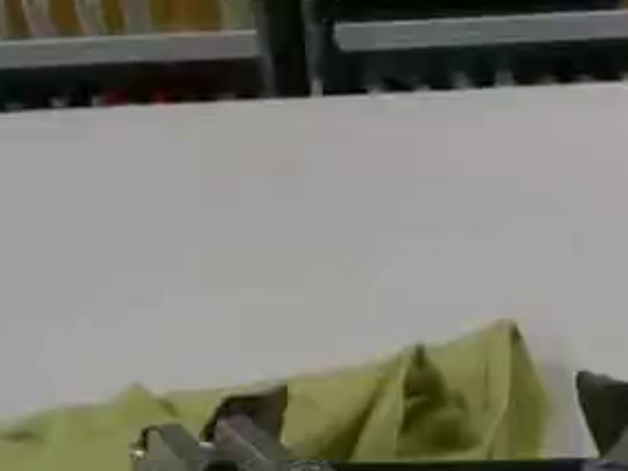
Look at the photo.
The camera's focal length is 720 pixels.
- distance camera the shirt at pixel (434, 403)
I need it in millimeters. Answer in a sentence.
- Relative to the camera, the shirt at pixel (434, 403) sits at a depth of 281 millimeters.
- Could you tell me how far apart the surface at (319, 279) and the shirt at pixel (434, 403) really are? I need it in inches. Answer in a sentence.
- Measured point to point, the surface at (319, 279) and the shirt at pixel (434, 403) are 4.6 inches apart.
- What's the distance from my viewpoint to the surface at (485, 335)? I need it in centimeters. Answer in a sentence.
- In this image, the depth of the surface at (485, 335) is roughly 30.4 centimeters.
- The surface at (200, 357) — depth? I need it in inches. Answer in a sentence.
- The estimated depth of the surface at (200, 357) from the camera is 13.3 inches.
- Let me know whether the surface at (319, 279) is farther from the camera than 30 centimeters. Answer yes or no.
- yes
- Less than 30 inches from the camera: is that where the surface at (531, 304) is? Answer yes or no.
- yes
